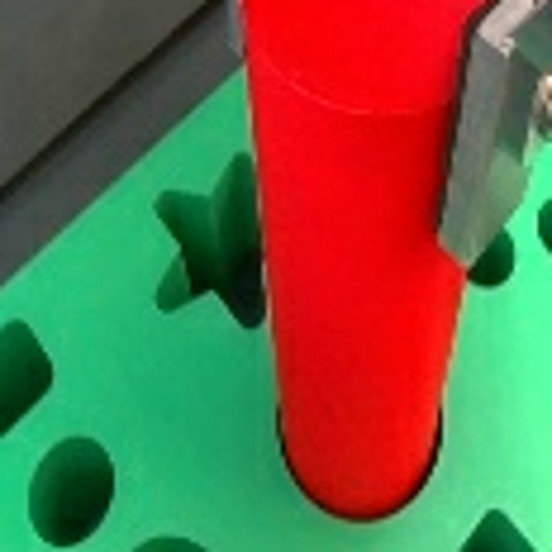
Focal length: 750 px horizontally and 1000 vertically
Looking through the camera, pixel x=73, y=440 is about 24.0 cm away.
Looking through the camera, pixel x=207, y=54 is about 37.7 cm away.
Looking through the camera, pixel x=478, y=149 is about 11.7 cm away.
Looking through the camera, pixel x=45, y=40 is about 35.5 cm away.
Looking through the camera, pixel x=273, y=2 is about 12.9 cm away.
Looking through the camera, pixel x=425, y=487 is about 22.4 cm away.
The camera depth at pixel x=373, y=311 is 15.2 cm.
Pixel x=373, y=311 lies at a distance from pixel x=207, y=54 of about 24.8 cm.
